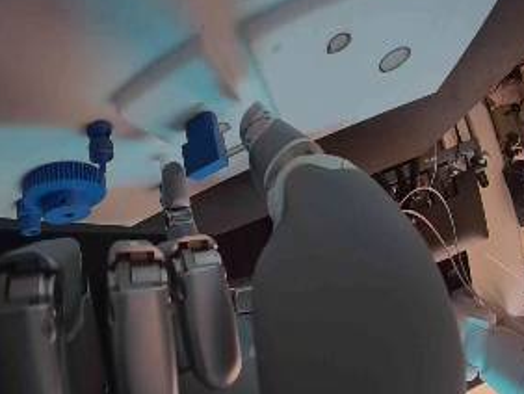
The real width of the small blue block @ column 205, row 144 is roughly 2.2 cm.
